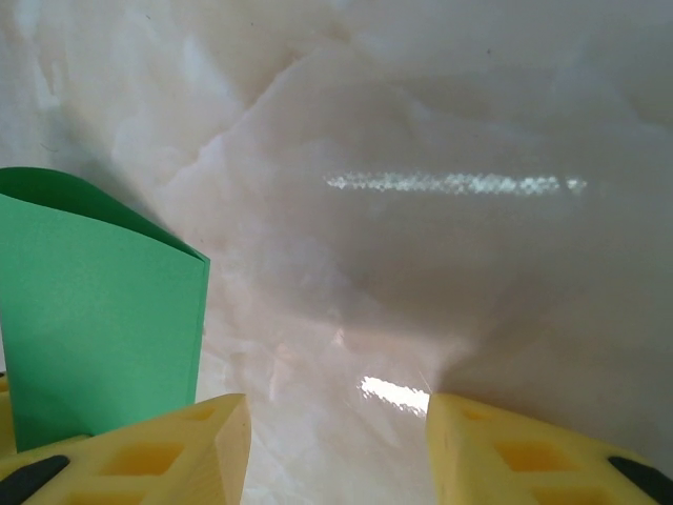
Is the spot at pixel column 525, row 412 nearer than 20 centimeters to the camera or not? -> Yes.
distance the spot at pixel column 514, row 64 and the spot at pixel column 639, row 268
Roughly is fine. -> 4 centimeters.
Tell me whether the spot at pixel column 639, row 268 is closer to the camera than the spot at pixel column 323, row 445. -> Yes.
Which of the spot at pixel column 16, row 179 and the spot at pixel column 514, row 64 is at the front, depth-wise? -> The spot at pixel column 514, row 64.
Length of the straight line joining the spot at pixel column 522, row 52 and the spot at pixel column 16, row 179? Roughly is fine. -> 16 centimeters.
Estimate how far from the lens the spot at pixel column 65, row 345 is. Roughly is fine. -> 15 centimeters.
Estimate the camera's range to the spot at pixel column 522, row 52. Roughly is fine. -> 7 centimeters.
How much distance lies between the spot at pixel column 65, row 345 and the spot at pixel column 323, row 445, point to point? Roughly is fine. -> 10 centimeters.
